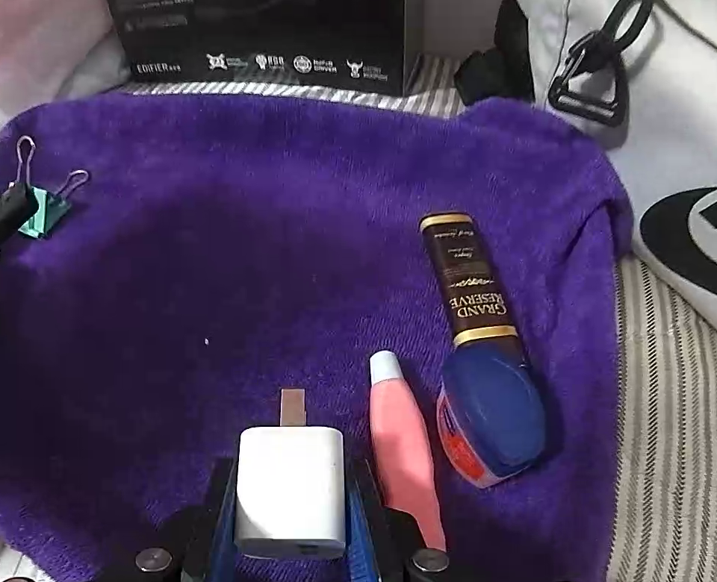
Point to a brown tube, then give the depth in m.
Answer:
(470, 282), 0.165 m

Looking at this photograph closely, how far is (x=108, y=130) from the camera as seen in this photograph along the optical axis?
0.740ft

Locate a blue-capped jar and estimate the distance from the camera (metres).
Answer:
(496,424), 0.109 metres

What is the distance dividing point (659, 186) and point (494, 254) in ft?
0.257

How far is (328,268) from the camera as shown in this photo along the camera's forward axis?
7.12 inches

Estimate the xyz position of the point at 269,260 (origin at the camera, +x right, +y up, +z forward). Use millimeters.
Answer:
(-35, 13, 184)

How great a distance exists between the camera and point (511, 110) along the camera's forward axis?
19.5 centimetres

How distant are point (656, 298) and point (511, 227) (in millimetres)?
82

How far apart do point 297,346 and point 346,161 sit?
0.094 meters

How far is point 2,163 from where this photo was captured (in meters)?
0.212

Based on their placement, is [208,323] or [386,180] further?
[386,180]

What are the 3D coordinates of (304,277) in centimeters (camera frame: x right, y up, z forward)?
(-2.1, 0.5, 17.8)

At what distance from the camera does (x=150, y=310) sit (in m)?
0.168

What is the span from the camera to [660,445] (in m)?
0.141

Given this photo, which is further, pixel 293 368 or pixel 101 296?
pixel 101 296

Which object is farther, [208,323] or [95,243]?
[95,243]

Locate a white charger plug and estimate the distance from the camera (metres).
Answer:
(292,491), 0.096 metres

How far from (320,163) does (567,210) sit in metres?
0.111

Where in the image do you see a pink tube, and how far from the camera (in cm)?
(400,431), 12.9 cm

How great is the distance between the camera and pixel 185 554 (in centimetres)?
7.0

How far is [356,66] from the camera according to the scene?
268 millimetres
